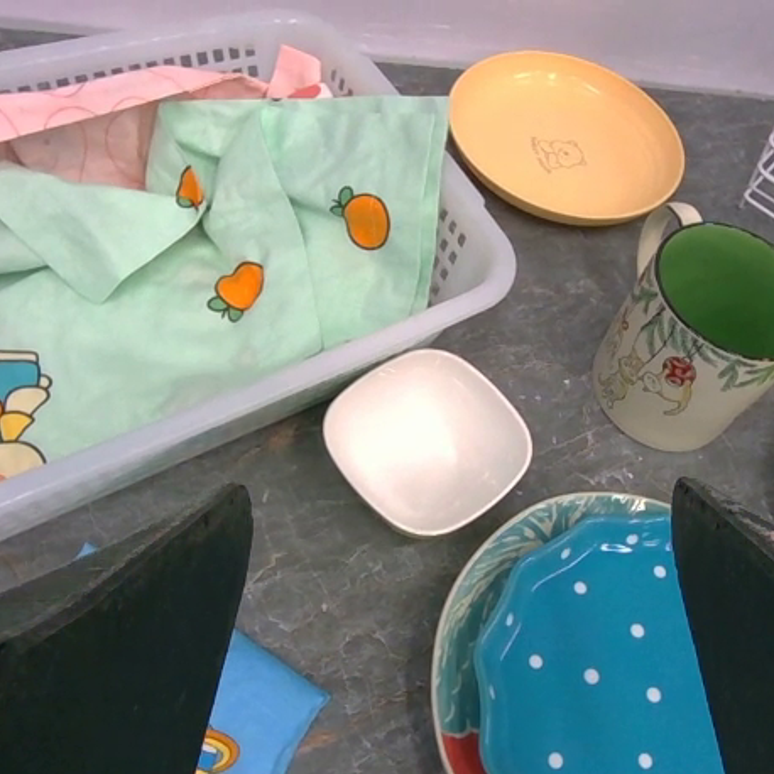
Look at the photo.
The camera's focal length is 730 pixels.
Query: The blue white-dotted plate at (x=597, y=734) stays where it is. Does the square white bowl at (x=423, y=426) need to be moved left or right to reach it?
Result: right
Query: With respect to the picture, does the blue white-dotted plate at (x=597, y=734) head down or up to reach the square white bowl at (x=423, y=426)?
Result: up
